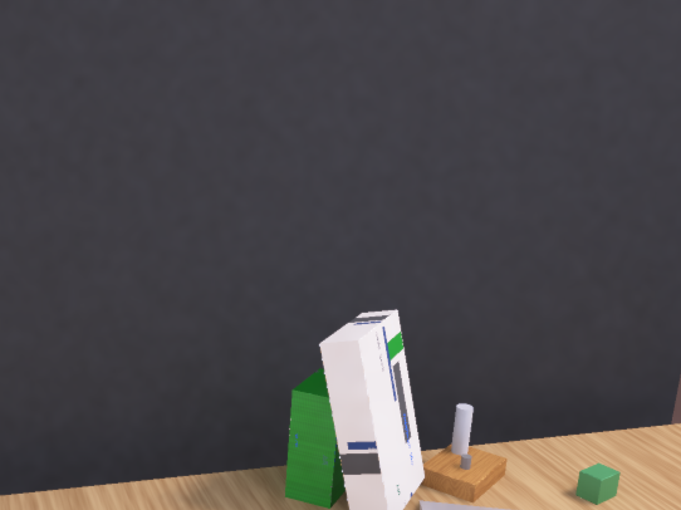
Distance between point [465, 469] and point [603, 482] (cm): 11.1
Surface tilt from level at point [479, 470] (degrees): 1
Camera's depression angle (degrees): 13
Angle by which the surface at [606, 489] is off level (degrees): 89
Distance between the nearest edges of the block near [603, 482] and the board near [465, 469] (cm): 6.1
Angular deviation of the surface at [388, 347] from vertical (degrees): 15
